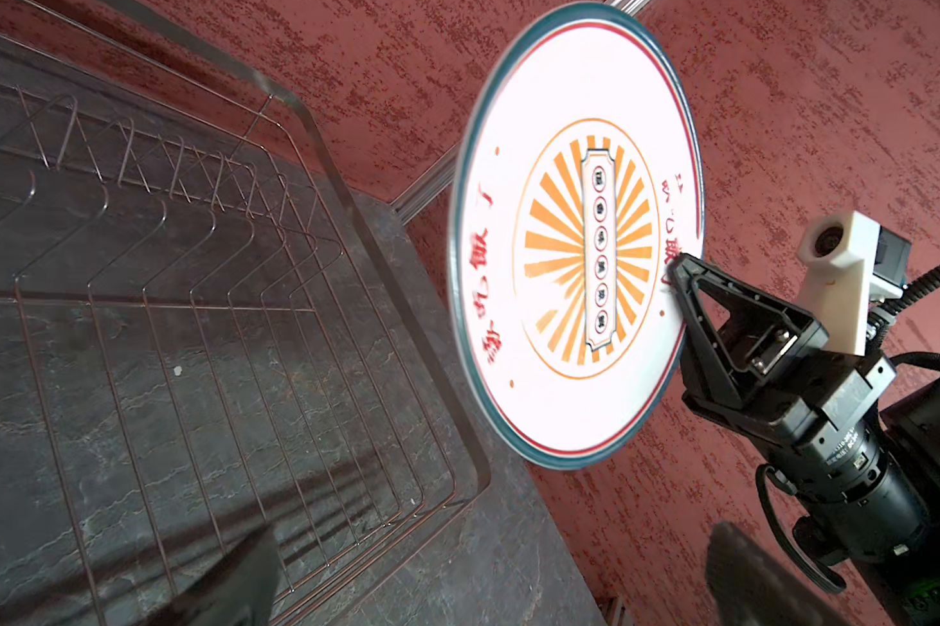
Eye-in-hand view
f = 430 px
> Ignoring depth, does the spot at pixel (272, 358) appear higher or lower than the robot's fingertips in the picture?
higher
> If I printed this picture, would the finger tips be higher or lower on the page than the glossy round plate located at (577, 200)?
lower
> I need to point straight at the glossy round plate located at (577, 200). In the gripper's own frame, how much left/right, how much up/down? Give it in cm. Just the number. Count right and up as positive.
(4, 4)
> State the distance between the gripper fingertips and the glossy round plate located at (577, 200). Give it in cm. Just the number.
13
